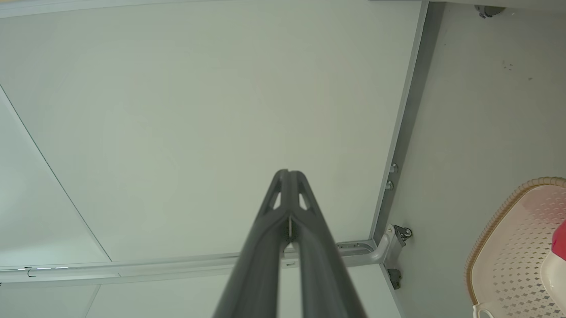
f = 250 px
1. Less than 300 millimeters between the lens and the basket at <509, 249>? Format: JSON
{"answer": false}
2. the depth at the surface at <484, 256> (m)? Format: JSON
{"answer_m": 0.436}
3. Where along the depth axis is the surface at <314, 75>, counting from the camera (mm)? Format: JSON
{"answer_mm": 728}
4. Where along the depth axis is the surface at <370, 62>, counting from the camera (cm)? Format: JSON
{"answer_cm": 71.9}
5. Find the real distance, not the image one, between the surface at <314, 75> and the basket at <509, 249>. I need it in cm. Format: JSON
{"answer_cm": 58.8}
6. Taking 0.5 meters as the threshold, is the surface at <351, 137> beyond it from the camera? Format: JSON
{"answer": true}
